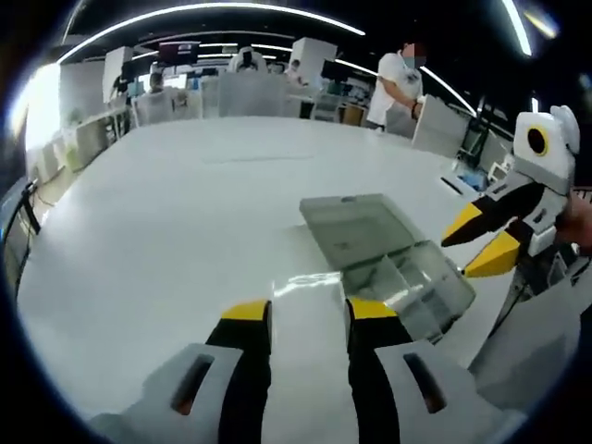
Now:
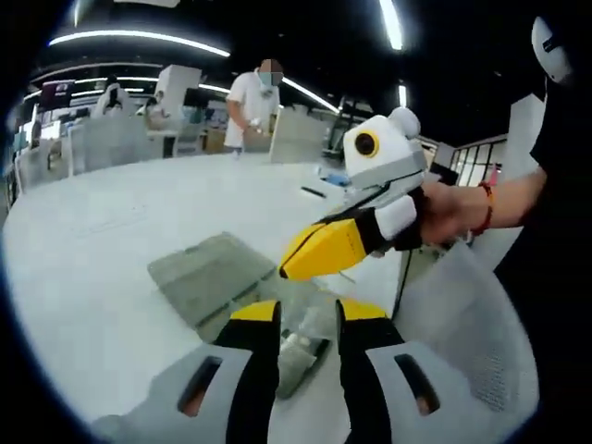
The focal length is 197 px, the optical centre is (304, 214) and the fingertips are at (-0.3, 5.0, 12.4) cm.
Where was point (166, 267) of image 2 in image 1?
[318, 207]
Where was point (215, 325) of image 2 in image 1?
[362, 272]
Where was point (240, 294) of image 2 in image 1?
[393, 252]
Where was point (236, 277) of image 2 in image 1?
[389, 236]
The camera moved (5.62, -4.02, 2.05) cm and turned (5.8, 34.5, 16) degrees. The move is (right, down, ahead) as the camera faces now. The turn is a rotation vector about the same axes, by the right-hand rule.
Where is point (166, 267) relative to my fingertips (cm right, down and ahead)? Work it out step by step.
Same point in image 1: (318, 207)
Lens distortion: too large to triangulate
Depth by eye ≈ 21.8 cm
Right of the camera ≈ -19.5 cm
Down from the camera ≈ 7.4 cm
Offset = (right, down, depth) - fingertips = (-19.5, 7.4, 21.8) - (-0.3, 5.0, 12.4) = (-19.2, 2.4, 9.4) cm
Would closing now pinch that exact spot? no
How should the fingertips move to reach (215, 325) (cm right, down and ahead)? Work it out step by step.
Same point in image 1: (362, 272)
Lens distortion: too large to triangulate
Depth by eye ≈ 17.6 cm
Right of the camera ≈ -9.9 cm
Down from the camera ≈ 12.2 cm
Offset = (right, down, depth) - fingertips = (-9.9, 12.2, 17.6) - (-0.3, 5.0, 12.4) = (-9.6, 7.2, 5.2) cm
Would closing now pinch that exact spot? no
